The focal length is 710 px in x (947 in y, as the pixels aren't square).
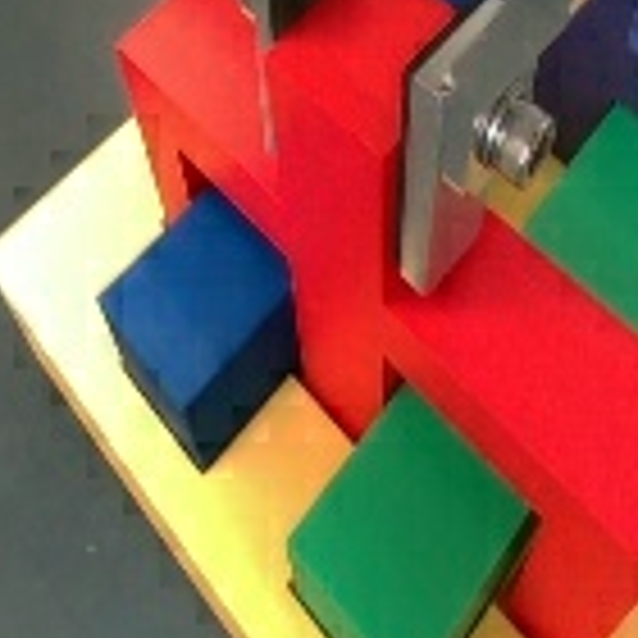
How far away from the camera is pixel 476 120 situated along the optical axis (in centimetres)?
11.7

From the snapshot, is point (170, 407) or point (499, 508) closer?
point (499, 508)

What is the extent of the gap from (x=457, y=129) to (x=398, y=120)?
0.042 feet

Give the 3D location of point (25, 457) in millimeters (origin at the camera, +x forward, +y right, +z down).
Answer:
(260, -107, 38)

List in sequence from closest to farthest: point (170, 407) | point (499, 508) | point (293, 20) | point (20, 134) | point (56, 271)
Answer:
1. point (293, 20)
2. point (499, 508)
3. point (170, 407)
4. point (56, 271)
5. point (20, 134)

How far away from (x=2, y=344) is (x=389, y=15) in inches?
8.16

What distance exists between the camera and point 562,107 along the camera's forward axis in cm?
22.5

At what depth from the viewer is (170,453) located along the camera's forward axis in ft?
0.645

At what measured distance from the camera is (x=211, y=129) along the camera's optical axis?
17.2 cm

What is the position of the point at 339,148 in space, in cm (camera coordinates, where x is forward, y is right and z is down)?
(13.0, 0.4, -2.3)

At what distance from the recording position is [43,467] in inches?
10.16

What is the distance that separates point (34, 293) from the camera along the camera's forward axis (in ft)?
0.729

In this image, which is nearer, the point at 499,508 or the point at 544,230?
the point at 499,508

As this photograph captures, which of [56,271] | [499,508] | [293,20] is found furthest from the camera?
[56,271]

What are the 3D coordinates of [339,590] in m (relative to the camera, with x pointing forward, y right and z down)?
(0.153, 0.004, 0.044)

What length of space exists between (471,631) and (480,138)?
92 mm

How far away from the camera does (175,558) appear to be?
0.241 m

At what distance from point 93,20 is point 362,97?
0.273 m

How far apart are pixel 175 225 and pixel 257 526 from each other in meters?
0.065

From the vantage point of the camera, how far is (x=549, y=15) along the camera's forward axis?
10.9 cm

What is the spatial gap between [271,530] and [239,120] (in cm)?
7.9

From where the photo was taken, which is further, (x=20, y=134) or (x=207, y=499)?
(x=20, y=134)

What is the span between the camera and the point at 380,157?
4.82 inches
